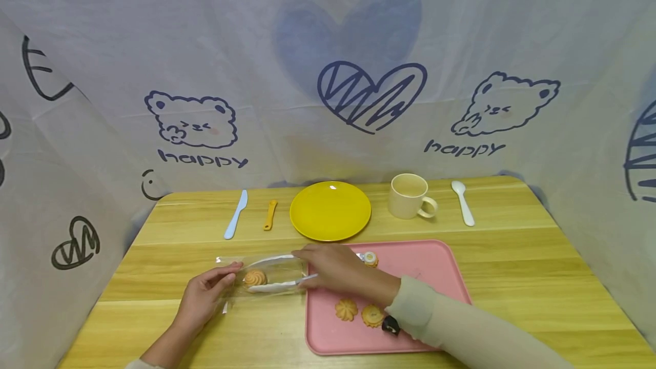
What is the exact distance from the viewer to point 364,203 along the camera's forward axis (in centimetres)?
62.7

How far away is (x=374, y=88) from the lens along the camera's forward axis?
1.471 feet

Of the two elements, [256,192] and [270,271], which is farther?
[256,192]

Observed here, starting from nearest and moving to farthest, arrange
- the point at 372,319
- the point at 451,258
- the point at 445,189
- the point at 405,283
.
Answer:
1. the point at 405,283
2. the point at 372,319
3. the point at 451,258
4. the point at 445,189

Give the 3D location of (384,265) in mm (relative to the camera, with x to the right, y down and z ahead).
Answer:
(114, 187, 542)

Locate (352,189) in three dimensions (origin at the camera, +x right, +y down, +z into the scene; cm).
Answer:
(5.5, 1.3, 63.2)

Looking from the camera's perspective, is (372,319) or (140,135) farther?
(140,135)

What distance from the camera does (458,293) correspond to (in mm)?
490

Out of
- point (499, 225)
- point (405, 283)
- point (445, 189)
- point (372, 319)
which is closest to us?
point (405, 283)

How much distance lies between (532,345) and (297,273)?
0.396 m

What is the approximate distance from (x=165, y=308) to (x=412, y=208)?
1.852ft

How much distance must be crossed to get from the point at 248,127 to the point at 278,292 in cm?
37.7

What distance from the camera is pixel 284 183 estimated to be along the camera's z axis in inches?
28.39

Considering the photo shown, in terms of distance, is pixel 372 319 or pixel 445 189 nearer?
pixel 372 319

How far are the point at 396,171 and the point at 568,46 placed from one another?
1.281 ft

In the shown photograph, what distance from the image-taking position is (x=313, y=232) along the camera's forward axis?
1.970 feet

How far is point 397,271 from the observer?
53.2 cm

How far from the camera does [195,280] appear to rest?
0.477 m

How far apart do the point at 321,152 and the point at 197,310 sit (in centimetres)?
42.0

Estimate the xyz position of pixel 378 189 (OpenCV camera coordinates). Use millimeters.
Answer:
(130, 13, 695)

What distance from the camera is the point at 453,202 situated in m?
0.653

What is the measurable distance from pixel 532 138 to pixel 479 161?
12.0 cm

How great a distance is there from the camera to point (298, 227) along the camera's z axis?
23.88 inches
